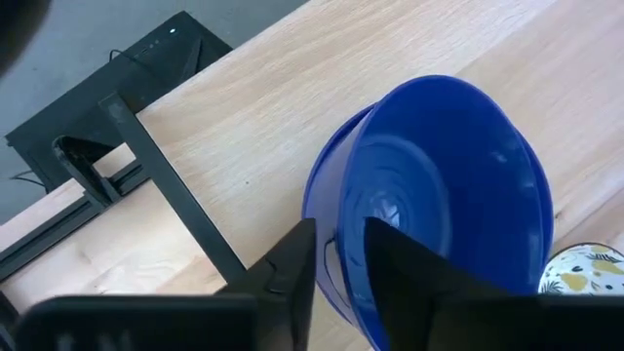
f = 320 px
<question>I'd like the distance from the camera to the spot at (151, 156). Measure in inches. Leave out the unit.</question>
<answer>6.1</answer>
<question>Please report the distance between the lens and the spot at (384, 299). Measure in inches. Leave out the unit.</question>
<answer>3.4</answer>
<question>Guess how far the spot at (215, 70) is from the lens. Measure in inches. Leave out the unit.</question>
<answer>7.7</answer>
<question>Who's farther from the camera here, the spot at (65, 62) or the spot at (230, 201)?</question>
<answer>spot at (65, 62)</answer>
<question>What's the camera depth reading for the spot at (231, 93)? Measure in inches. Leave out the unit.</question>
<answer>7.7</answer>
